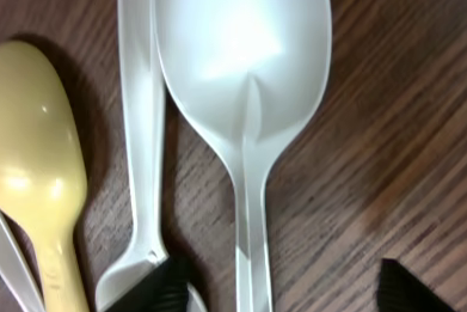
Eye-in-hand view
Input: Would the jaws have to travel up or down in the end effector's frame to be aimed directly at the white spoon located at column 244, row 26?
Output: up
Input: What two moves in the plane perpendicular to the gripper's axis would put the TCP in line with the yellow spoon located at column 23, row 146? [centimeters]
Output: left: 6.3cm and up: 2.9cm
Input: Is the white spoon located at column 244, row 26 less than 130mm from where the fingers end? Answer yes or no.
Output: yes
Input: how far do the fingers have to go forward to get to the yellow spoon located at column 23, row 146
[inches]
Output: 0.5in
